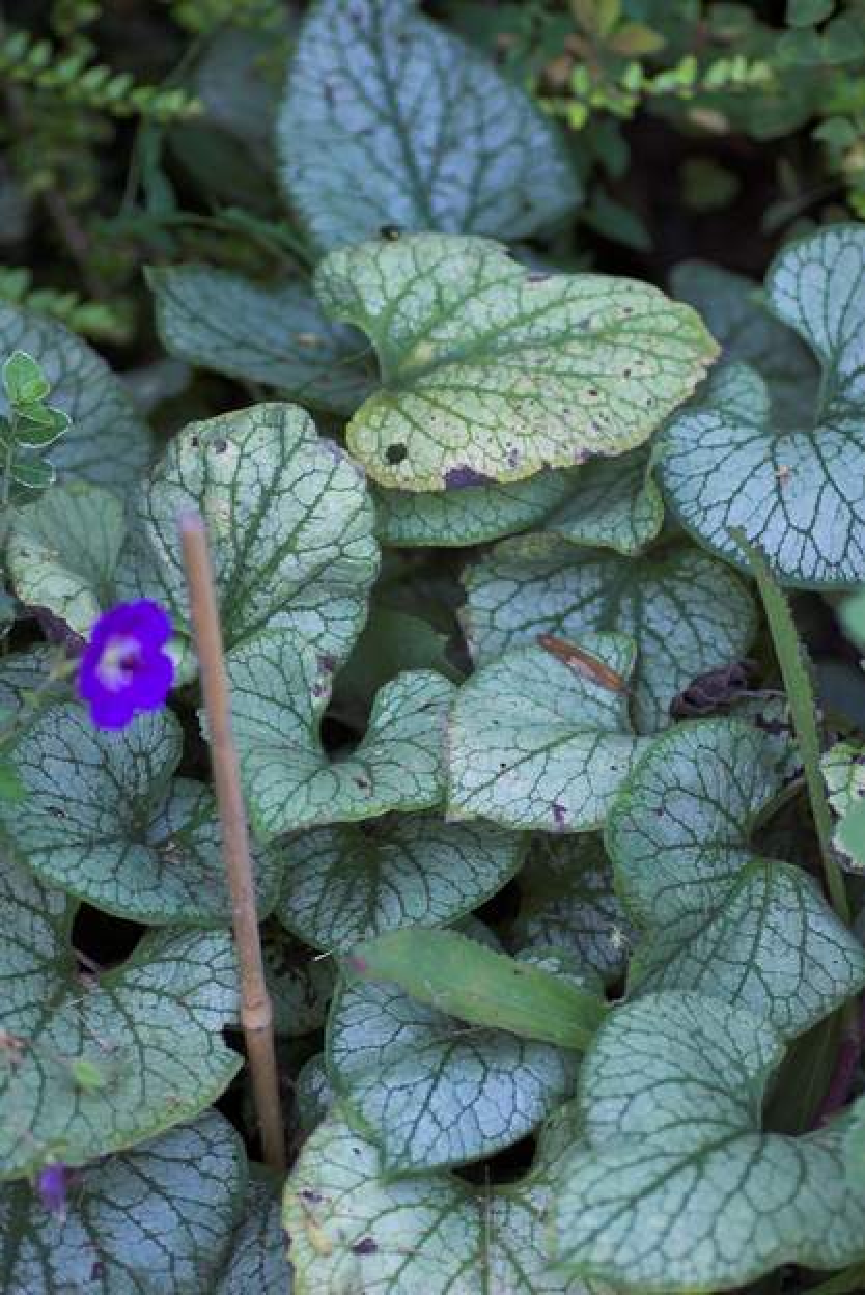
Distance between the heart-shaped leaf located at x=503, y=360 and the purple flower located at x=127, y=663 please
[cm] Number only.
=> 23.2
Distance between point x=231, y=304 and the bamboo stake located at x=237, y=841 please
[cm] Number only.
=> 34.6
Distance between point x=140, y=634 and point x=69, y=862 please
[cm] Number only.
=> 8.5
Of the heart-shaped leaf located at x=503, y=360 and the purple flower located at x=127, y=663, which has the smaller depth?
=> purple flower
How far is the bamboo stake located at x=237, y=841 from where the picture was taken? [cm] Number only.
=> 71.1
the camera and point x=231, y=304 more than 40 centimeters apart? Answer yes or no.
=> Yes.
